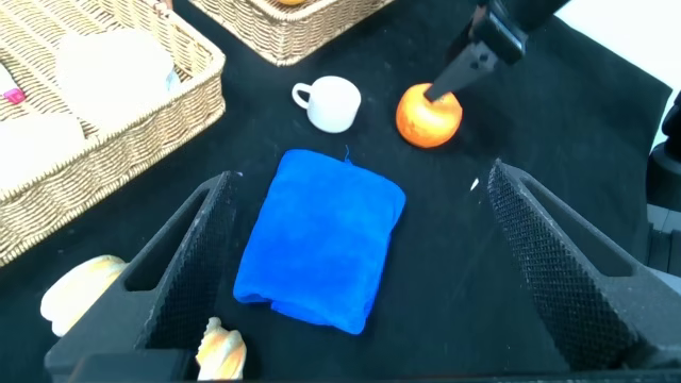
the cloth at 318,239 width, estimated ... 118 mm
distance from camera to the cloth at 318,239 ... 288 mm
